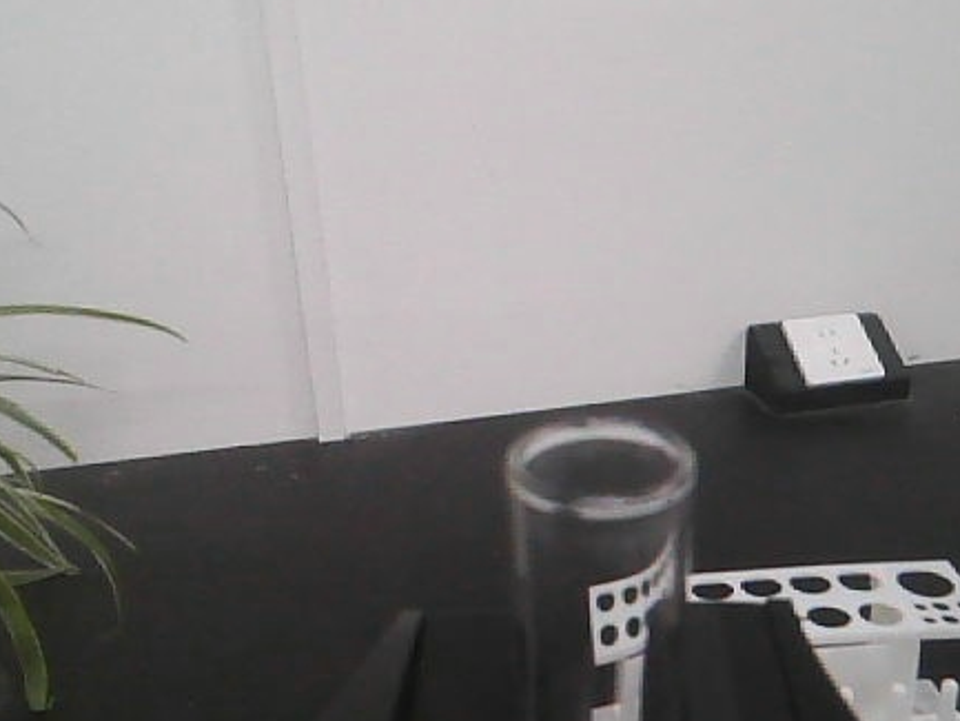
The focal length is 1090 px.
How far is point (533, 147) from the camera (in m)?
1.016
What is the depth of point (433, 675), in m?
0.106
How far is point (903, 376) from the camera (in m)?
1.114
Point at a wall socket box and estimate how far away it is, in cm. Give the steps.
Position in the image: (839, 360)
Edge pixels: (746, 370), (896, 354)
Span in the image = sqrt((896 - 746)^2 + (370 - 354)^2) = 151 px
Real span: about 15.3 cm
Depth = focal length * real span / span in the image = 1090 * 15.3 / 151 = 110.4 cm
